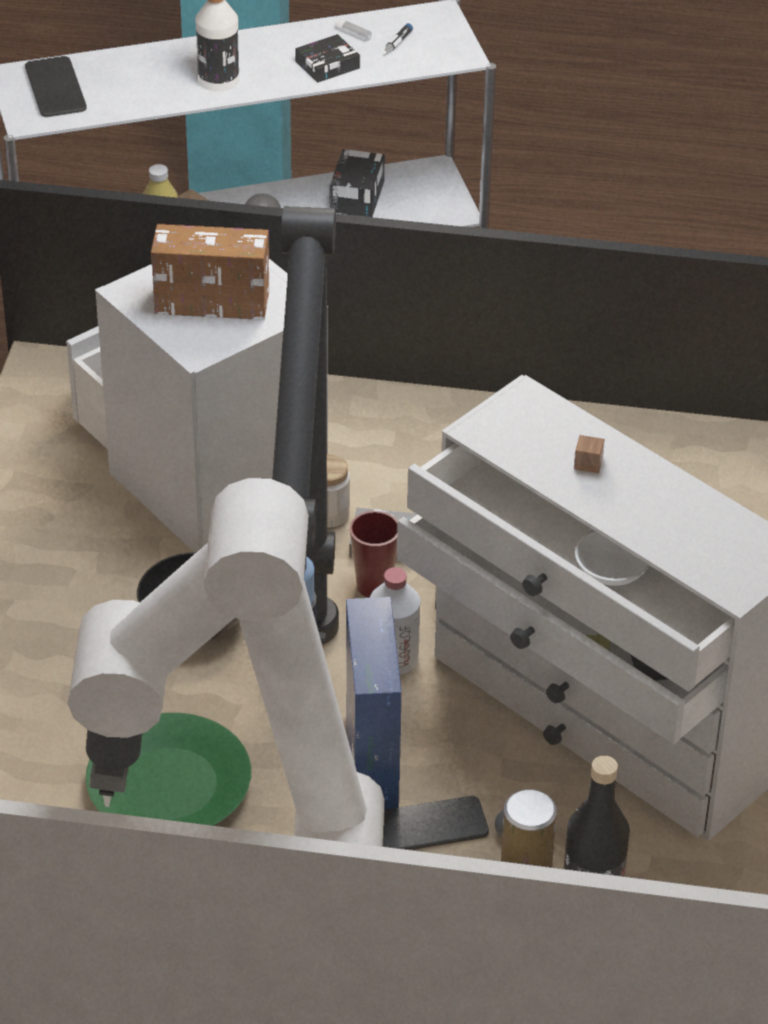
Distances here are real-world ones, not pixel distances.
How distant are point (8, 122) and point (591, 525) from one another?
1.448 metres

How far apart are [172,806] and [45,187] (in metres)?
1.025

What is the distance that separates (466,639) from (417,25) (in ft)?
4.348

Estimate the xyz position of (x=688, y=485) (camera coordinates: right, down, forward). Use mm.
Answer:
(382, -33, 3462)

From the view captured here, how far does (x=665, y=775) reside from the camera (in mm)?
3546

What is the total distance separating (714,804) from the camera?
352.2cm

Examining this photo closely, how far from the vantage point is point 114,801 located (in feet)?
11.791

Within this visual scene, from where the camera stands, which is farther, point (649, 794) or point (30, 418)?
point (30, 418)

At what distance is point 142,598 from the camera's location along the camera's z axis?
3.827 meters

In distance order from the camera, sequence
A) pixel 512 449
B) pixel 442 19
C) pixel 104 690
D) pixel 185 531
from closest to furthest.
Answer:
pixel 104 690 → pixel 512 449 → pixel 185 531 → pixel 442 19

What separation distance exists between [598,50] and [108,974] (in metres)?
3.419

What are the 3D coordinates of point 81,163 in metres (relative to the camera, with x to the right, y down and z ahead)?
(-0.652, -0.751, 5.943)

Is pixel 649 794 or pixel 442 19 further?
pixel 442 19

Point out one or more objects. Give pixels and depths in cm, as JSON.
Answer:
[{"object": "plate", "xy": [183, 773], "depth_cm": 363.9}]

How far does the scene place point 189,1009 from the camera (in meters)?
3.412

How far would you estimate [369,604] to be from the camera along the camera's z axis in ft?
11.685

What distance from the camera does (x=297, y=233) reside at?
11.028 feet

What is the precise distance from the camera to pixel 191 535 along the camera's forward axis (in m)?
3.935
